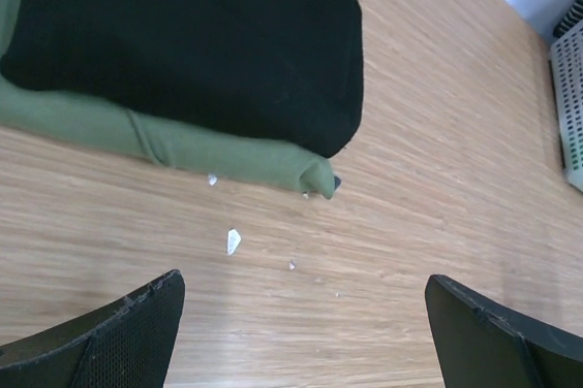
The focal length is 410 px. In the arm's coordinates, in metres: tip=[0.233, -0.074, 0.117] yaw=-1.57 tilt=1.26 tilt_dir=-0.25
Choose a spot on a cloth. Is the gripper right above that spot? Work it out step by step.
Cloth: pixel (250, 59)
Where the gripper would land: (194, 306)
Error right in the picture ≈ -0.006 m (measured in the arm's xy plane; from this camera angle, the point appears right of the landing spot)
Error up in the picture ≈ 0.123 m
Picture right, in the arm's axes = (cos(yaw), sin(yaw)) = (cos(-1.57), sin(-1.57)) = (0.001, -1.000)
Picture up, in the arm's axes = (-sin(yaw), cos(yaw)) = (1.000, 0.001)
Move = error right * picture right + error up * picture up = -0.006 * (0.001, -1.000) + 0.123 * (1.000, 0.001) = (0.123, 0.006) m
New position = tip + move = (0.233, -0.074) + (0.123, 0.006) = (0.356, -0.068) m
Distance to move = sqrt(0.123^2 + 0.006^2) = 0.123 m
Lined up (within 0.02 m)? 0.123 >= 0.02, so no
